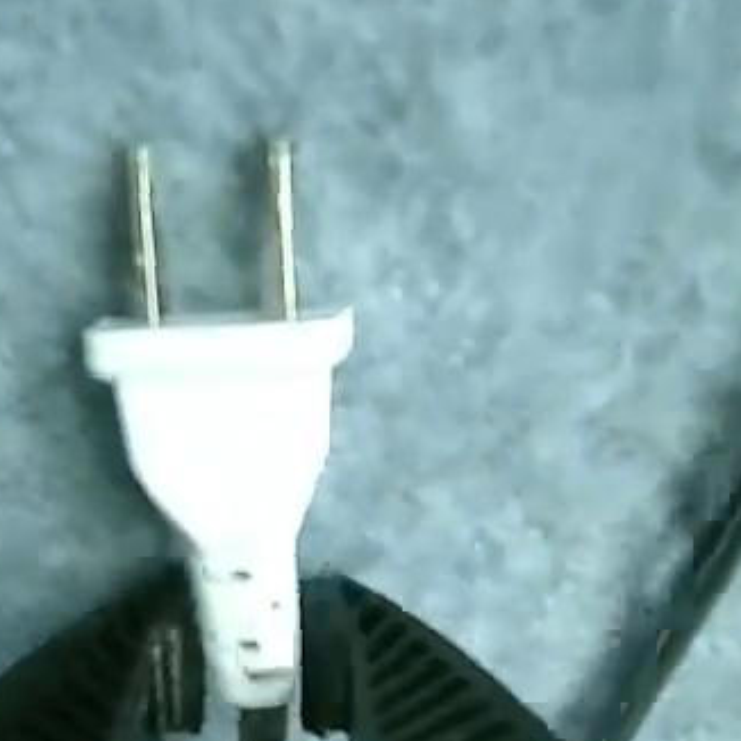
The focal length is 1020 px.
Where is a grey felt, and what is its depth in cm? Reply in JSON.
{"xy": [587, 103], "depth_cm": 8.9}
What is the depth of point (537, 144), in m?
0.09
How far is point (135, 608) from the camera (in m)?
0.11
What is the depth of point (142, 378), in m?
0.10
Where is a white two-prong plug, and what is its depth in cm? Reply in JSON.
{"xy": [223, 398], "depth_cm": 9.5}
